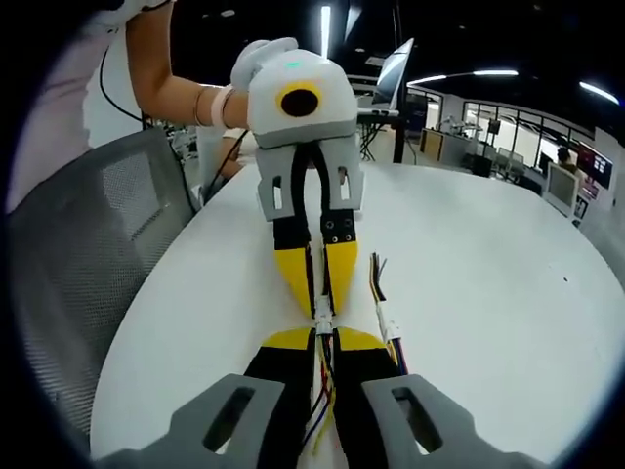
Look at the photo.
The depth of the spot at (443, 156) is 3695 mm.
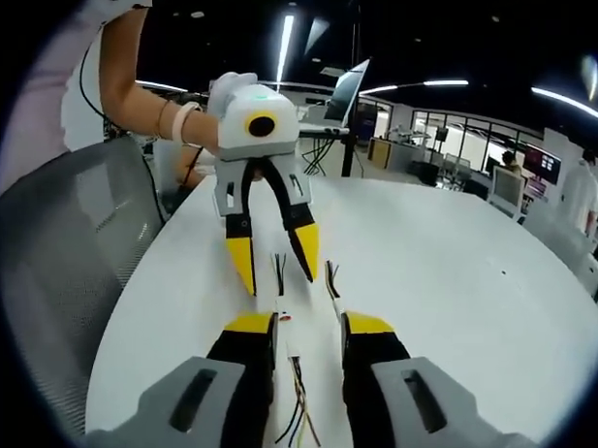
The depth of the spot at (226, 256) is 249 mm.
